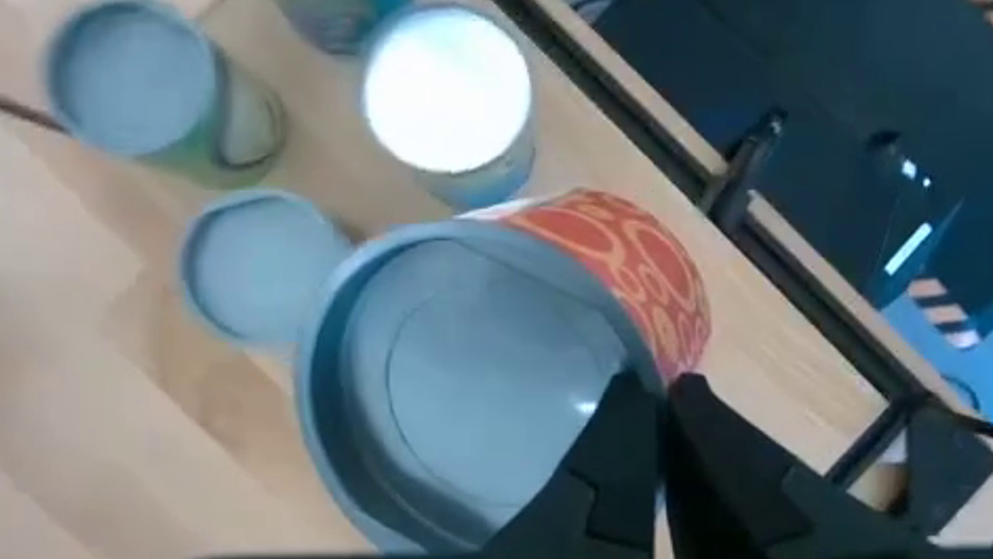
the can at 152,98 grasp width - 5.8 cm.
